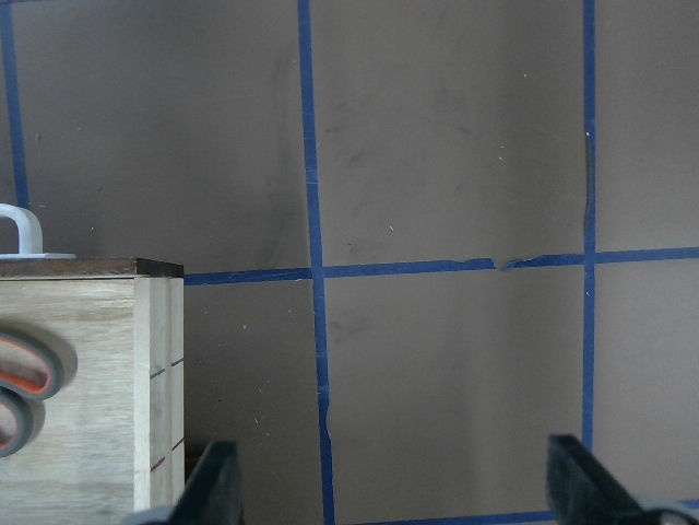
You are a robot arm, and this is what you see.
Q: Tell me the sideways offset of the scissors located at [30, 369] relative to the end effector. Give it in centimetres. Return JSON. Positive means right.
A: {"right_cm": -22.1}
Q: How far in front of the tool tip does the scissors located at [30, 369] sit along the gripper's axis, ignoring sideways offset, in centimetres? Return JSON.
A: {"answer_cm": 16.2}
